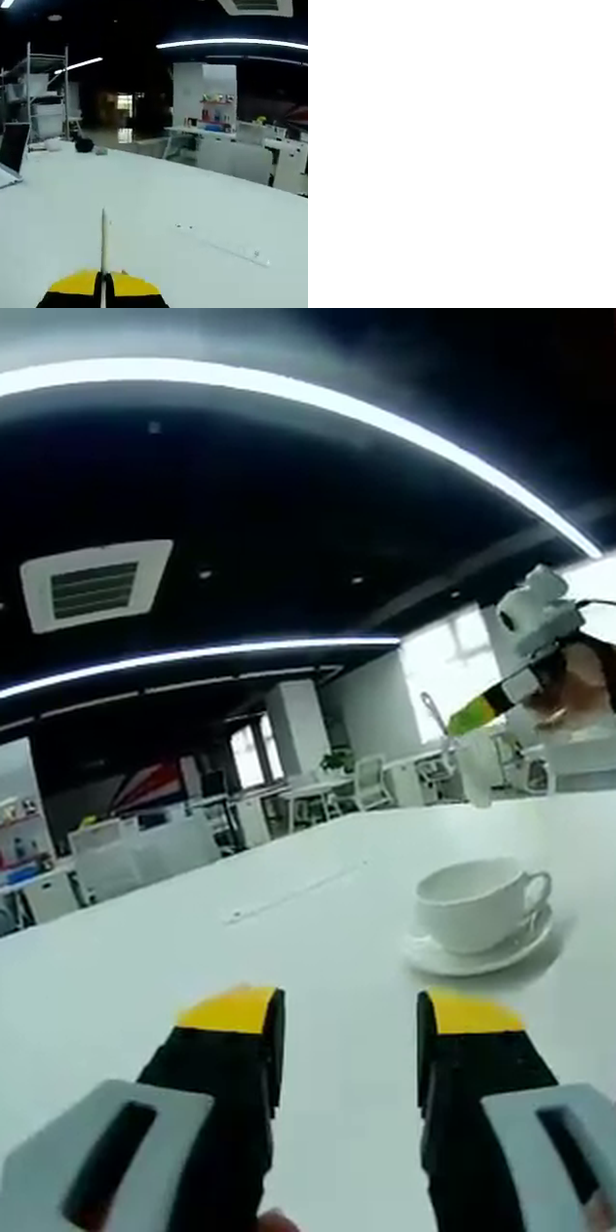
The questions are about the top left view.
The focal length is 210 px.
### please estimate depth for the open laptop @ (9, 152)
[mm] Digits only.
815

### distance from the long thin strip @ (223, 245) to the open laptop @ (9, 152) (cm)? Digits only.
97.2

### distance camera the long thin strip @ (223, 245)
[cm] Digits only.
46.1

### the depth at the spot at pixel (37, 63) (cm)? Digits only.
246.3

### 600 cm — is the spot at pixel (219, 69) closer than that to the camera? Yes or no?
yes

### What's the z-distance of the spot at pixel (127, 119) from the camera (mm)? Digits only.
5424

